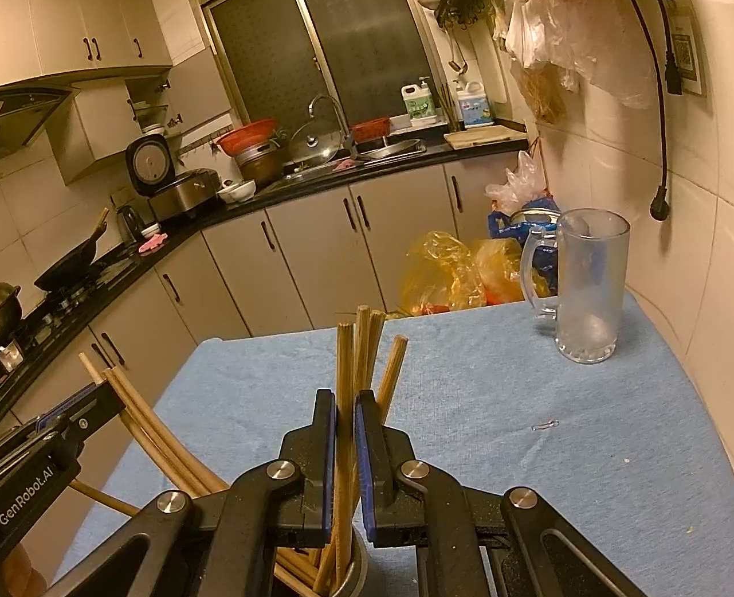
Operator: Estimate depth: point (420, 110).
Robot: 1.57m
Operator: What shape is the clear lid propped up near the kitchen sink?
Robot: Round
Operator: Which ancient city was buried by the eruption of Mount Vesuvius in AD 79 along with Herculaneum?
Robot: Pompeii
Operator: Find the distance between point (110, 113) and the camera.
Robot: 1.13m
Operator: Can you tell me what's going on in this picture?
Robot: In a kitchen, black gripper jaws hold some wooden sticks above a container on a table covered with a blue cloth, with a mug nearby and a dark counter behind.
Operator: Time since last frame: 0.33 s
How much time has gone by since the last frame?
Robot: It has been 0.33 s since the last frame.
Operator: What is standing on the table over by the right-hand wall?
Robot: A clear mug with a handle
